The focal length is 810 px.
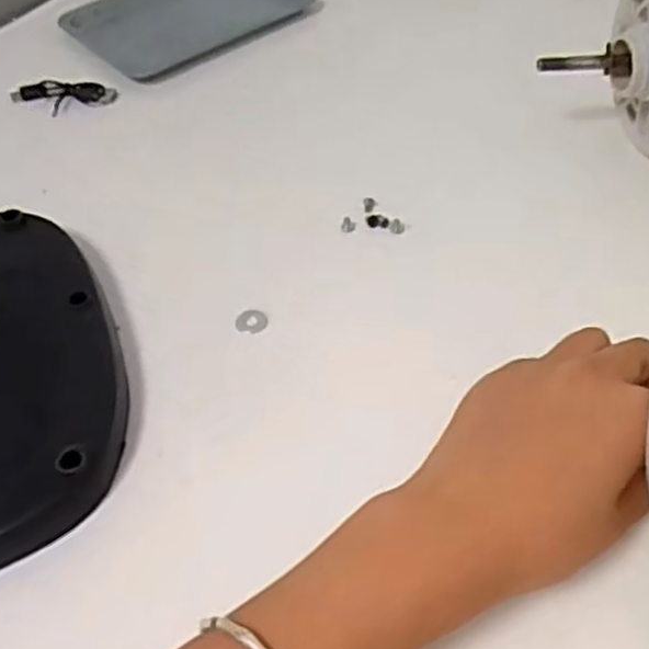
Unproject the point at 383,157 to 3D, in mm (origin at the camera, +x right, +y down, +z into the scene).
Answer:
(36, -103, 502)

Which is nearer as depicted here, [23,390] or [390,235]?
[23,390]

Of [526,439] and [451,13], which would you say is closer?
[526,439]

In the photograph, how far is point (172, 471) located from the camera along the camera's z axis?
0.356 m

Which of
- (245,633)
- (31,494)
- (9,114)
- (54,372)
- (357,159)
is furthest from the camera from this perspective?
(9,114)

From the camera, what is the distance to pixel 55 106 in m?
0.557

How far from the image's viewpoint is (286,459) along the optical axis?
1.196 feet

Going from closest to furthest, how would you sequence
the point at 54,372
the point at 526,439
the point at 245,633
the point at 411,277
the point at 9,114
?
the point at 245,633
the point at 526,439
the point at 54,372
the point at 411,277
the point at 9,114

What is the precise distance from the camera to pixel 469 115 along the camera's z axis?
53.0cm

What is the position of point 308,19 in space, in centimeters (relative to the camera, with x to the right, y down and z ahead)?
(-1.2, -23.3, 62.4)

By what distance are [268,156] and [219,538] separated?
0.846 feet

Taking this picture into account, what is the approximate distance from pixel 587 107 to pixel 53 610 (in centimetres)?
42.1

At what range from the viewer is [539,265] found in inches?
16.97

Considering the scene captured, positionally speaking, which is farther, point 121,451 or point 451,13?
point 451,13

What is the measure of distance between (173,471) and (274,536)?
0.179 ft

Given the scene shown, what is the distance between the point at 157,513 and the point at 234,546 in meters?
0.036

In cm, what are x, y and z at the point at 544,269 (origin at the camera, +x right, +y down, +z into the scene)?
(11.7, -3.0, 42.9)

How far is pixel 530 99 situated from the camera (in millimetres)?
533

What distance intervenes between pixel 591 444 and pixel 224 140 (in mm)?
334

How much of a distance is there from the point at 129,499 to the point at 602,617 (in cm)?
19.6

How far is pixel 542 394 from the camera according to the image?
0.954ft

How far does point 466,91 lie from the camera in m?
0.550

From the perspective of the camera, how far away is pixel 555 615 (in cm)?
29.2
